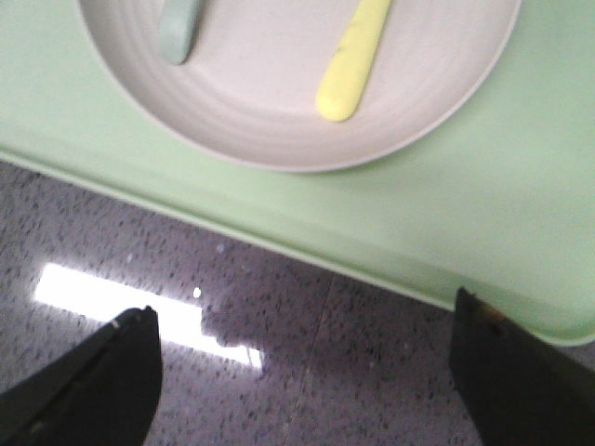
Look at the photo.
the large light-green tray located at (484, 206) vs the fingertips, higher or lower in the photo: Higher.
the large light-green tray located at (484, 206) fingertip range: 165mm.
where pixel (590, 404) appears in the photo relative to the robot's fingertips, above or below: Below.
